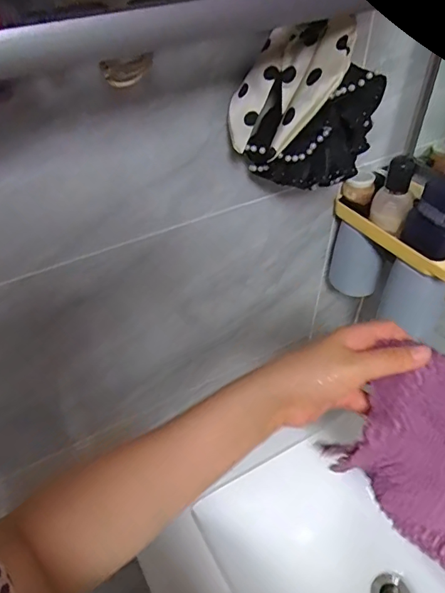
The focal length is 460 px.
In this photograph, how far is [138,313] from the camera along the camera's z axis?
521 millimetres

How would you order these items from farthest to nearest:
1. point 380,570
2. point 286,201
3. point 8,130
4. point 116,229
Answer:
point 380,570 > point 286,201 > point 116,229 > point 8,130

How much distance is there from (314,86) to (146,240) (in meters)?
0.21

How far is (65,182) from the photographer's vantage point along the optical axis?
39.3cm

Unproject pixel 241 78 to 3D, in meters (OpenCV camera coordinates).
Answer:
(0.017, -0.190, 0.402)

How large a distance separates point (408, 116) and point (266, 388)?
1.360 feet

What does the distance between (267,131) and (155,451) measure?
283 millimetres

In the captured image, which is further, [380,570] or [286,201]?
[380,570]

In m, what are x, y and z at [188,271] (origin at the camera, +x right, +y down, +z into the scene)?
(-0.038, -0.029, 0.522)

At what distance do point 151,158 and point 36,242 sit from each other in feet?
0.42

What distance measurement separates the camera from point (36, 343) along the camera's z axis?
48.5cm

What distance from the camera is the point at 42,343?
0.49 metres

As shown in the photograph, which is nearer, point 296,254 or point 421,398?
point 421,398

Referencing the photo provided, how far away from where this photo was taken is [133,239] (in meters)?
0.45

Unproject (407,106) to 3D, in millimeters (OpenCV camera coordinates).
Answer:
(219, -225, 546)

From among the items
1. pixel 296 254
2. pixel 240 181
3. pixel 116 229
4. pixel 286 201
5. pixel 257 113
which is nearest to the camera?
pixel 257 113

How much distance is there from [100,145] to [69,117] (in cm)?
3.9

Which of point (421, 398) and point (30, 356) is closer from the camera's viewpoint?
point (421, 398)

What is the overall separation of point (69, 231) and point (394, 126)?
0.40m

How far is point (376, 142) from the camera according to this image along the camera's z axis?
0.56m

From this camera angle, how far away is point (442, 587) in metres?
0.67

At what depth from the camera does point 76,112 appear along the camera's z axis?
355 mm

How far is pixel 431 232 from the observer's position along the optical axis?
0.48 metres
